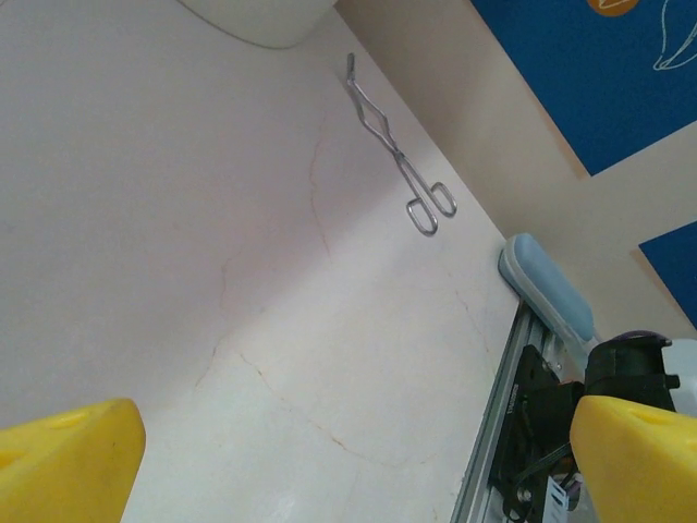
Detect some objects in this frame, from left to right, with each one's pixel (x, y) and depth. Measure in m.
light blue eraser: [523, 263], 0.545 m
blue poster: [615, 77], 0.533 m

